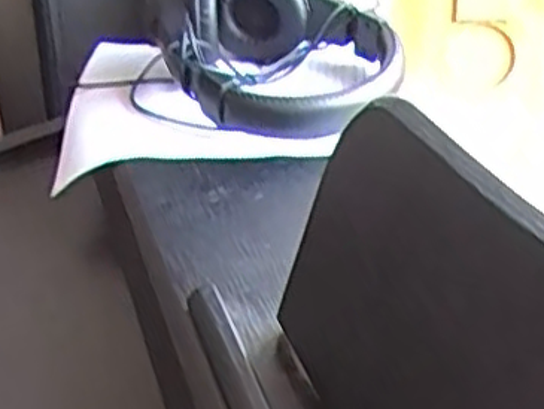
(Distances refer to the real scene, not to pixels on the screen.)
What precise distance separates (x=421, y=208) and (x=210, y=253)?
166 millimetres

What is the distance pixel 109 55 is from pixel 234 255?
1.258 feet

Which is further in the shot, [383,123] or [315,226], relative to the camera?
[315,226]

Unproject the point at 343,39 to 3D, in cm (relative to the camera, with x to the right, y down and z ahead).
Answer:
(5.8, -13.3, 70.8)

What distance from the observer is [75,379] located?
51.1 cm

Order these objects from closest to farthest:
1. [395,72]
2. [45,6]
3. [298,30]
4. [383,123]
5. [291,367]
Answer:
[383,123] < [291,367] < [395,72] < [298,30] < [45,6]

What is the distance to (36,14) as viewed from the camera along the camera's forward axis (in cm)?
113.2

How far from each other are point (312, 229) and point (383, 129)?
7.4 centimetres

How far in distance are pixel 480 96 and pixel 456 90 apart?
19mm

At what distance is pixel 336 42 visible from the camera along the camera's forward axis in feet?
2.331

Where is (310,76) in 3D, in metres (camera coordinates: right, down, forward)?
(0.031, -0.103, 0.712)

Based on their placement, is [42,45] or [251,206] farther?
[42,45]

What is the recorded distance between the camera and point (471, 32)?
0.703 metres

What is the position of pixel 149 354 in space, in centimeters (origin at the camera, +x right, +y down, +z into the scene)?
(-6.7, 8.2, 49.2)

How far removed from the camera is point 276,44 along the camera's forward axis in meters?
0.732

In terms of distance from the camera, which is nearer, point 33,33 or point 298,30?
point 298,30

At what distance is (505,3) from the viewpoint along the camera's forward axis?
0.694 metres

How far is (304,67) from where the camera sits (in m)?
0.702

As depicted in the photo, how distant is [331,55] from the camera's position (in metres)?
0.713

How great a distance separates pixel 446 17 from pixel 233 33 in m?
0.178

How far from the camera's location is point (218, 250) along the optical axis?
1.565 ft

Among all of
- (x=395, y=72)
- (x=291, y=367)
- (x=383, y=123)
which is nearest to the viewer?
(x=383, y=123)

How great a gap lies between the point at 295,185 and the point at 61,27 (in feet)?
2.669
